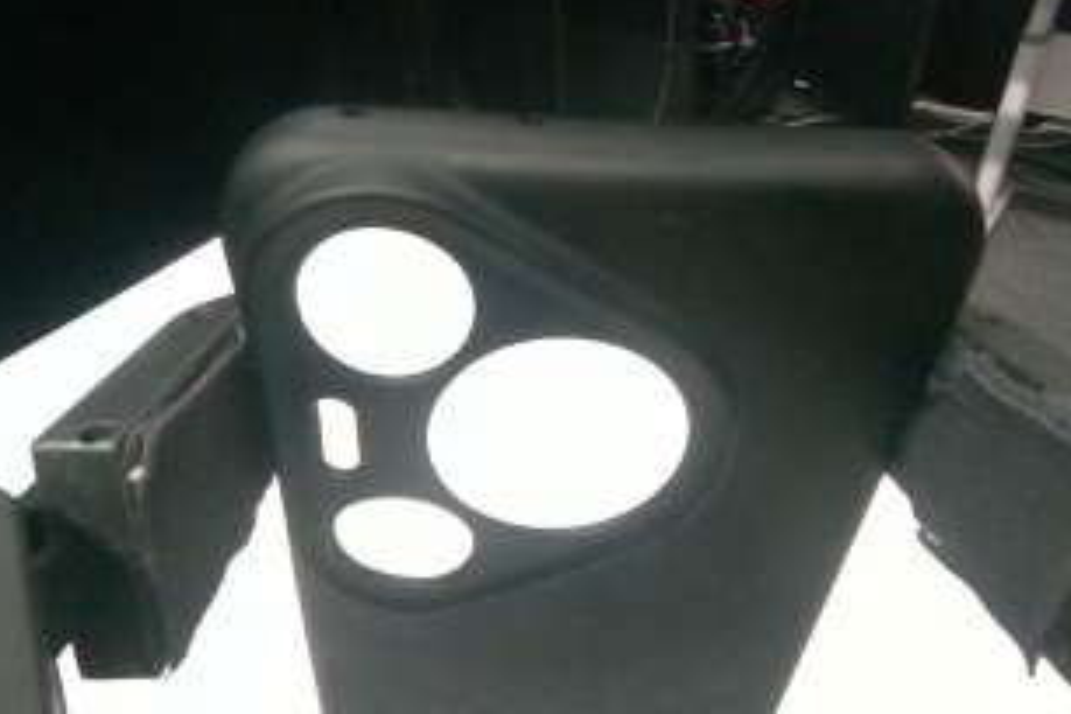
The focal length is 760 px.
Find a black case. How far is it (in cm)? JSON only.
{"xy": [750, 250], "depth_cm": 7.3}
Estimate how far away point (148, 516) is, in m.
0.067
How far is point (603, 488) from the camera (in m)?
0.085
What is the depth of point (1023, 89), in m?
1.343
